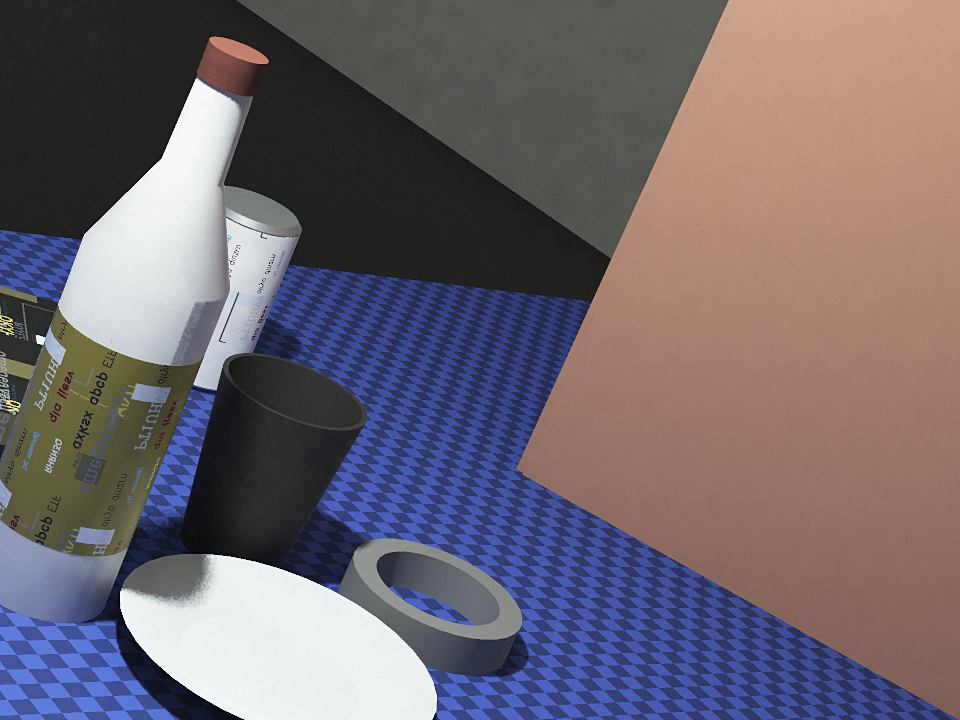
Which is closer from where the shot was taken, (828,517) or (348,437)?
(348,437)

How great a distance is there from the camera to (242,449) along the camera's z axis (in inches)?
50.59

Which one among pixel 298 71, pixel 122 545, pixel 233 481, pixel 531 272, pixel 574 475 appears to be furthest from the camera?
pixel 298 71

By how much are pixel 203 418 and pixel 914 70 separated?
0.497m

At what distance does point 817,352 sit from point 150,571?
503mm

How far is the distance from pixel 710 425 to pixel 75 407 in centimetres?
54.9

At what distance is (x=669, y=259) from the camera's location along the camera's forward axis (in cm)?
156.3

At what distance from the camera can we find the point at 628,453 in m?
1.597

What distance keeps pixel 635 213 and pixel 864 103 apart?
0.170 meters

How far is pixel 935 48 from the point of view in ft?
4.839

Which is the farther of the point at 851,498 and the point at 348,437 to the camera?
the point at 851,498

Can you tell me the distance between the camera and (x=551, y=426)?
161.5 centimetres

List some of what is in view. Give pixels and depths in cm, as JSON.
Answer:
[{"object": "bottle", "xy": [122, 359], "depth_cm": 113.9}]

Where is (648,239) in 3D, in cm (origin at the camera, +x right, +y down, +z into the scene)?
(11.1, -8.0, 156.6)

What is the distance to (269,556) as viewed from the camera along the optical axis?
1318mm

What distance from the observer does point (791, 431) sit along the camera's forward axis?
155.2 centimetres

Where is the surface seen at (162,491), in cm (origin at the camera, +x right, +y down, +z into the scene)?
(-18.5, 7.6, 137.8)

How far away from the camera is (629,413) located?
1592 millimetres
